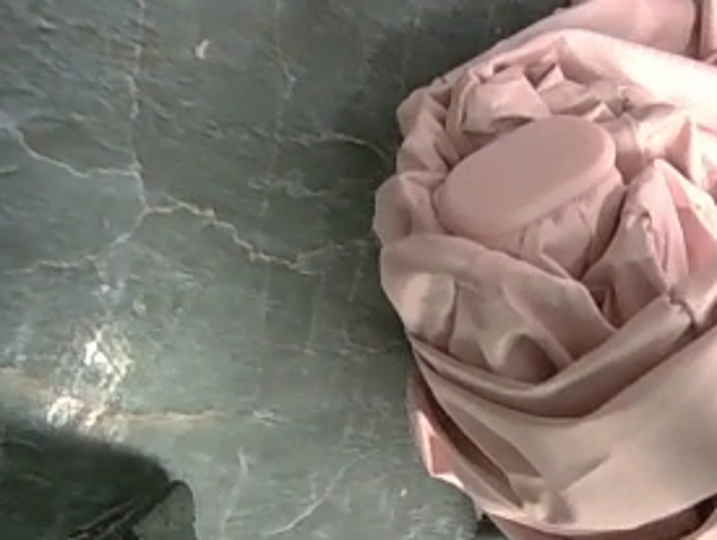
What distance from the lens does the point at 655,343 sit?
12.5 cm

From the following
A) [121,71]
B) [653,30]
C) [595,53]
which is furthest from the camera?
[653,30]

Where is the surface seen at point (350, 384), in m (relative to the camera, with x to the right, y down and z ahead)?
(-0.001, 0.019, 0.171)

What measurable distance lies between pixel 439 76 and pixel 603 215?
42mm

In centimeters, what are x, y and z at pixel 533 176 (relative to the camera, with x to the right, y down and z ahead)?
(2.3, -1.2, 13.3)

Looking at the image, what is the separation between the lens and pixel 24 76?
0.389 feet

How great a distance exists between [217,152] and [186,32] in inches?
0.64

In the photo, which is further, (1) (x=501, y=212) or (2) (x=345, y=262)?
(2) (x=345, y=262)

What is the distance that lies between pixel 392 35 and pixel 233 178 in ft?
0.11

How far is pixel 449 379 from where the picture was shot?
139 millimetres

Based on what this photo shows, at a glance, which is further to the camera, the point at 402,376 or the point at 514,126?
the point at 402,376

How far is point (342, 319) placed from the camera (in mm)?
165

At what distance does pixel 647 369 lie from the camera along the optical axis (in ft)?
0.41

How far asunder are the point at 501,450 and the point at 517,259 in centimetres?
2.7

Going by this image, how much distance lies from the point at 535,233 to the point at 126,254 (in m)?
0.05

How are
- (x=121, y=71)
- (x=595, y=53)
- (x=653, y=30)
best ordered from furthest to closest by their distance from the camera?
(x=653, y=30) > (x=595, y=53) > (x=121, y=71)

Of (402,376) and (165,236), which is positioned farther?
(402,376)

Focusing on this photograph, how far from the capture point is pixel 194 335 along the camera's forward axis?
146 mm

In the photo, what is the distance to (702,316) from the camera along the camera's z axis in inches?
4.92

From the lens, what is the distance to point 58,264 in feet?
0.42

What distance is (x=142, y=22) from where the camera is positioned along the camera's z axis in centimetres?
12.6

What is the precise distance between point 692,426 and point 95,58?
0.09 m

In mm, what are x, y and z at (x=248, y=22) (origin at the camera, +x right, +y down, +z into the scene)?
(-13, -31, 136)
